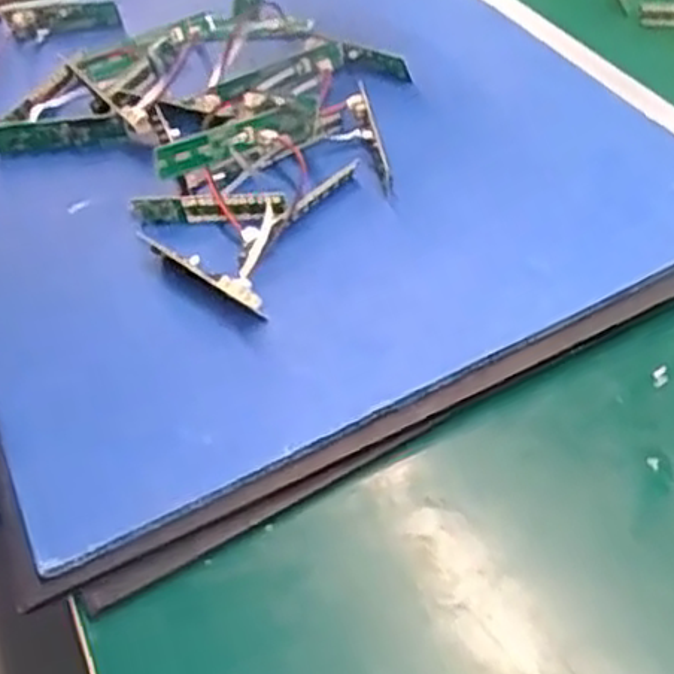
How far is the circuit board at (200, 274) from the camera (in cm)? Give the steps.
Edge pixels: (139, 235), (264, 309)
Physical size ≈ 7.0 cm
Apparent size = √((264 - 139)² + (309 - 235)²) = 145 px
Focal length ≈ 990 px
Depth = focal length · physical size / apparent size = 990 · 7.0 / 145 = 47.8 cm
